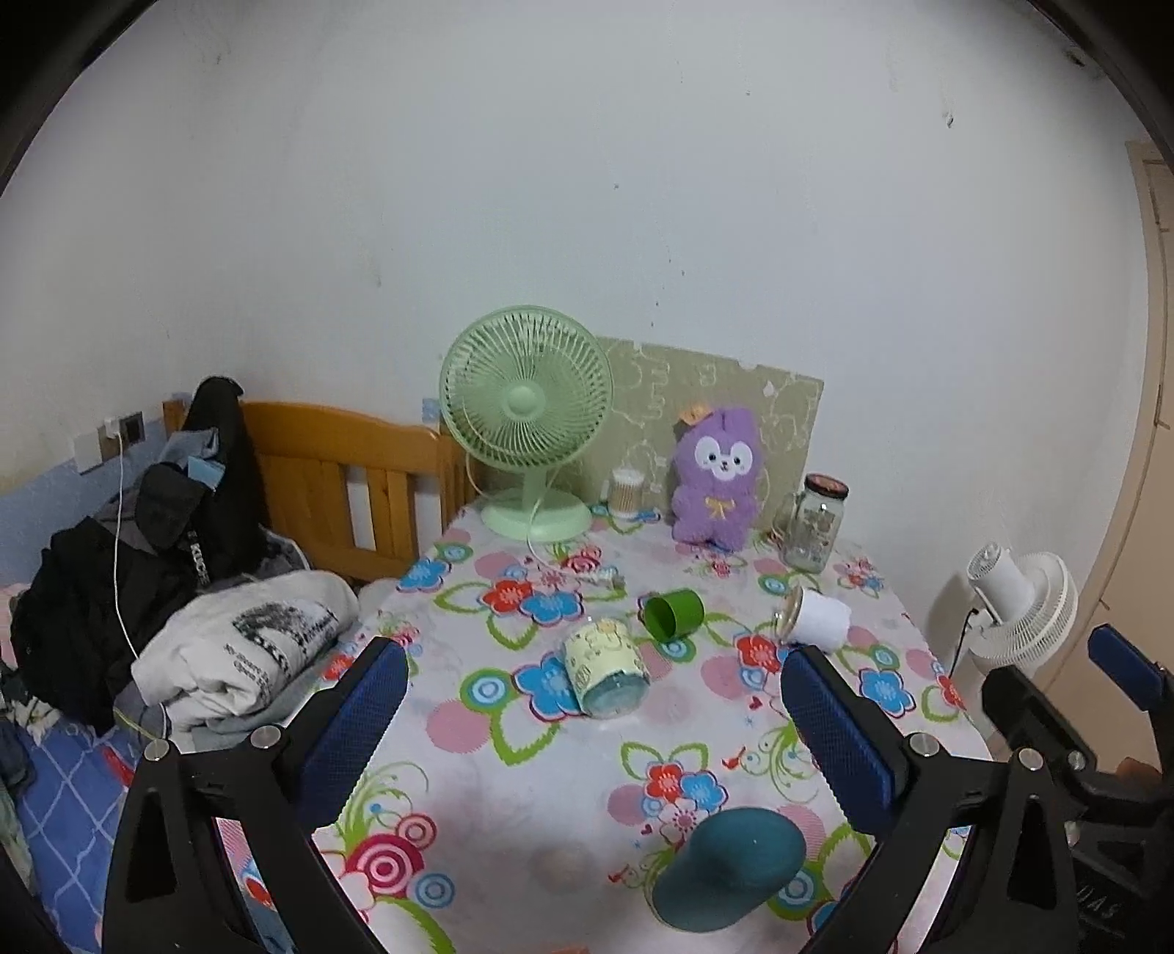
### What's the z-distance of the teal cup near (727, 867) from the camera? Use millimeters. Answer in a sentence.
Looking through the camera, the teal cup near (727, 867) is about 159 mm away.

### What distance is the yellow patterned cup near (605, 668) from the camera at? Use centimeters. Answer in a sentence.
The distance between the lens and the yellow patterned cup near (605, 668) is 35.2 cm.

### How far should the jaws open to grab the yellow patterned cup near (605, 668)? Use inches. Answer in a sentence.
The width of the yellow patterned cup near (605, 668) is 2.5 in.

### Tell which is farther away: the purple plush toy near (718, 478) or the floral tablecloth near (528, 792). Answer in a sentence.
Between the purple plush toy near (718, 478) and the floral tablecloth near (528, 792), the object deeper in the scene is the purple plush toy.

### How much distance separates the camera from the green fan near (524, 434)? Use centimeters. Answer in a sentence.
The estimated depth of the green fan near (524, 434) from the camera is 54.4 cm.

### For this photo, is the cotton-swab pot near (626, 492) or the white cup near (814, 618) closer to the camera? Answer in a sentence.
Looking at the cotton-swab pot near (626, 492) and the white cup near (814, 618), the camera sits closer to the white cup.

